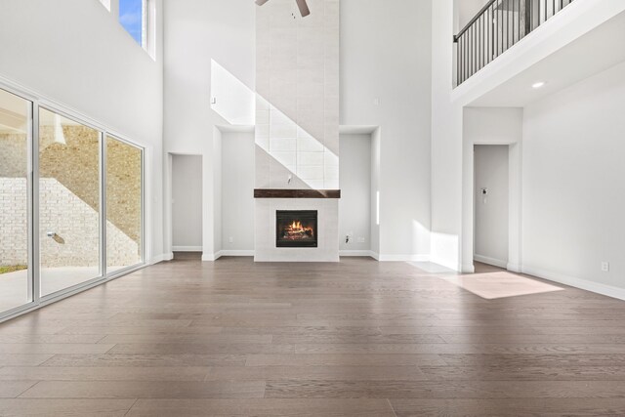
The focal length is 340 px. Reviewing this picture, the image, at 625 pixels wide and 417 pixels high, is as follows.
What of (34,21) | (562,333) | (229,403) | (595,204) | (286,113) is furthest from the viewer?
(286,113)

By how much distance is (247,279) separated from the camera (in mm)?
4938

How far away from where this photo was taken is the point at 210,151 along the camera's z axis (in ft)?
22.4

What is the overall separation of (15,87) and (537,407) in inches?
183

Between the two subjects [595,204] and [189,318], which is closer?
[189,318]

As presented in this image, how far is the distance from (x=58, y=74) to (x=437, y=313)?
4.70m

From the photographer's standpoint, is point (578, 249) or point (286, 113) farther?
point (286, 113)

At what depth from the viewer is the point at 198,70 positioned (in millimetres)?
6801

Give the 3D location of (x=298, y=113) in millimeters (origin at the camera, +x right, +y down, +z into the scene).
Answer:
(-277, -1850, 6711)

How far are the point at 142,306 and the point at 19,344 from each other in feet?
3.63

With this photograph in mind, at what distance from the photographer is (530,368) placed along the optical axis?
217 cm

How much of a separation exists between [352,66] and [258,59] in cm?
185

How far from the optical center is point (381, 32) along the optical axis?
22.5ft

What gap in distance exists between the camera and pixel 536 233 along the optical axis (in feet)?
17.5

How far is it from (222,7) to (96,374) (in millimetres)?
6897

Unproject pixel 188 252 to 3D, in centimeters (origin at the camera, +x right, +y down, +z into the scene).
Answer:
(-281, 100, 781)

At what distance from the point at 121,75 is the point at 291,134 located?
2957mm

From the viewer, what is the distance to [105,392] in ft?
6.15

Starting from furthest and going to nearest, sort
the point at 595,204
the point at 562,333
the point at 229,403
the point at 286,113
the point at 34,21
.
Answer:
the point at 286,113, the point at 595,204, the point at 34,21, the point at 562,333, the point at 229,403

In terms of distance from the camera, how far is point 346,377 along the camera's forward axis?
2.05m

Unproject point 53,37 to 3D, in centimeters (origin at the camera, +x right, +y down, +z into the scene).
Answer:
(-275, -181, 364)

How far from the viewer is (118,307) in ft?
11.5
